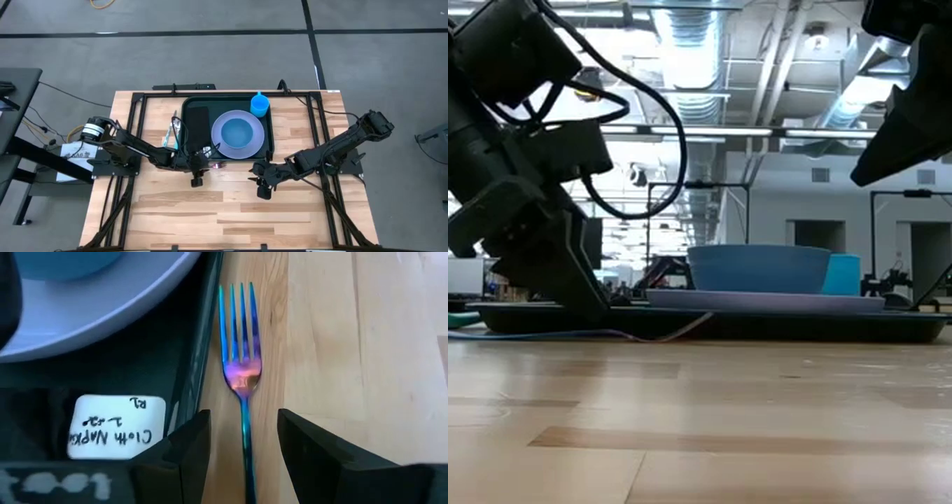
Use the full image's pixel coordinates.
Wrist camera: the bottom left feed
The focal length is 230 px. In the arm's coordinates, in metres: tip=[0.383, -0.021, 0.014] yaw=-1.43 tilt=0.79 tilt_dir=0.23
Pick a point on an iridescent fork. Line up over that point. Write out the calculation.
Iridescent fork: at (244, 385)
Spot straight below the gripper: (247, 427)
Gap right in the picture ~ -0.001 m
Gap up in the picture ~ 0.024 m
Picture right, in the arm's axes = (cos(yaw), sin(yaw)) = (cos(-1.43), sin(-1.43)) = (0.140, -0.990)
Picture up, in the arm's axes = (-sin(yaw), cos(yaw)) = (0.990, 0.140)
Move = gap right * picture right + gap up * picture up = -0.001 * (0.140, -0.990) + 0.024 * (0.990, 0.140) = (0.024, 0.004) m
Target = tip + move = (0.383, -0.021) + (0.024, 0.004) = (0.407, -0.017) m
Length of the move = sqrt(0.024**2 + 0.004**2) = 0.024 m
Lined up to begin with (within 0.02 m)? 0.024 >= 0.02, so no
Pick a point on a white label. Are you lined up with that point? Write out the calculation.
White label: at (116, 437)
Spot straight below the gripper: (247, 427)
Gap right in the picture ~ -0.065 m
Gap up in the picture ~ -0.007 m
Picture right, in the arm's axes = (cos(yaw), sin(yaw)) = (cos(-1.43), sin(-1.43)) = (0.140, -0.990)
Picture up, in the arm's axes = (-sin(yaw), cos(yaw)) = (0.990, 0.140)
Move = gap right * picture right + gap up * picture up = -0.065 * (0.140, -0.990) + (-0.007) * (0.990, 0.140) = (-0.016, 0.063) m
Target = tip + move = (0.383, -0.021) + (-0.016, 0.063) = (0.367, 0.042) m
Length of the move = sqrt((-0.016)**2 + 0.063**2) = 0.065 m
Lined up (within 0.02 m)? 0.065 >= 0.02, so no
